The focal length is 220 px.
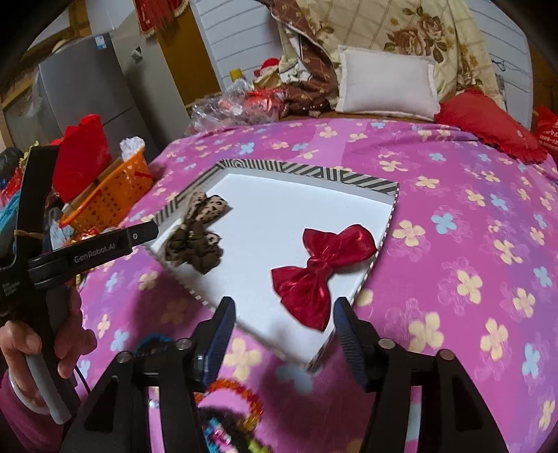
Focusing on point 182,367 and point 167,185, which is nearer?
point 182,367

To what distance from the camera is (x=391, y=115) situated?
59.0 centimetres

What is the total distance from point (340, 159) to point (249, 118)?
0.586 meters

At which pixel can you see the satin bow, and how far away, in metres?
(319,272), 0.193 metres

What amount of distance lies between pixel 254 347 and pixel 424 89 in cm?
93.9

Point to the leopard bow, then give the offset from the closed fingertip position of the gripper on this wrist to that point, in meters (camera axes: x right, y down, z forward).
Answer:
[195,240], offset (-0.112, -0.046, 0.136)

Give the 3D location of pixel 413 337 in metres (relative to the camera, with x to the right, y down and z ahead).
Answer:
(0.116, 0.078, 0.149)

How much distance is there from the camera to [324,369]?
155mm

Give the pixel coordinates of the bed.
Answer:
(470, 216)

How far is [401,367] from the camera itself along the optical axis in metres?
0.060

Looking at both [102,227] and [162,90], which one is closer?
[102,227]

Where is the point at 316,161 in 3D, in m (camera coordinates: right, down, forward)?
(0.063, -0.151, 0.354)

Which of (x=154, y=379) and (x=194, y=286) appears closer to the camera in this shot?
(x=154, y=379)

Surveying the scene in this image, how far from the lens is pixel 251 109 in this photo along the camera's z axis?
734 mm

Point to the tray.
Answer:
(352, 181)

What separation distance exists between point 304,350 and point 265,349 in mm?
36

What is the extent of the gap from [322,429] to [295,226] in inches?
8.88

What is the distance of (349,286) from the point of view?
0.198 meters

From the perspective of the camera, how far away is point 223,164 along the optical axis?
400mm

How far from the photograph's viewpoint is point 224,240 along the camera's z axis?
0.286m

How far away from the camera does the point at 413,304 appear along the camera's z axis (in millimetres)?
169
